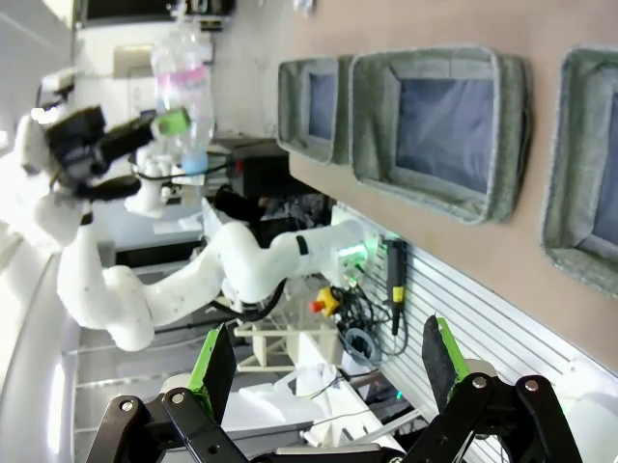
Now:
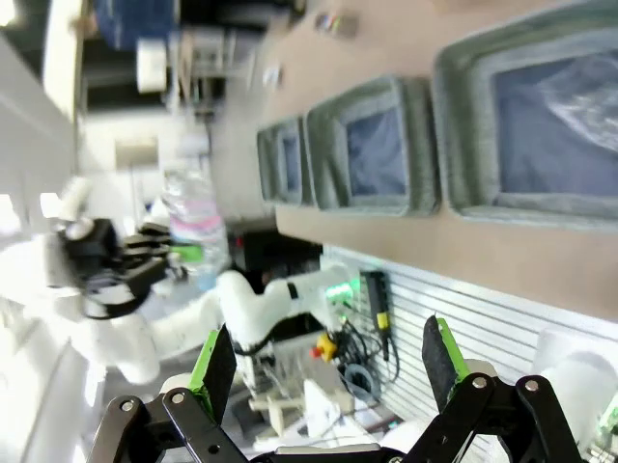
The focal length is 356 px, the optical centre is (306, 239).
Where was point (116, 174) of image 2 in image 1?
[113, 80]
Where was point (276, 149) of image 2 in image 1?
[300, 84]
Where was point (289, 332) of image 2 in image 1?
hidden
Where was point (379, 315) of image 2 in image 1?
[395, 289]
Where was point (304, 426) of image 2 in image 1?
[294, 379]
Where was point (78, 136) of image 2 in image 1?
[76, 42]
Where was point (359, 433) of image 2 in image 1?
[356, 403]
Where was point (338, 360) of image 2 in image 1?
[339, 316]
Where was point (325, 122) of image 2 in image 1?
[376, 71]
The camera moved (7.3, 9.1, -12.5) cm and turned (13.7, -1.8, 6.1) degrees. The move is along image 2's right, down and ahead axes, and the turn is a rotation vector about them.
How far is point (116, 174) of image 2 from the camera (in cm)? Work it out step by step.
Same point in image 1: (113, 80)
Lens distortion: too large to triangulate
Depth ≈ 565.9 cm
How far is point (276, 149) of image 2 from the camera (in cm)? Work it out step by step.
Same point in image 1: (300, 84)
Lens distortion: too large to triangulate
Depth ≈ 106.2 cm
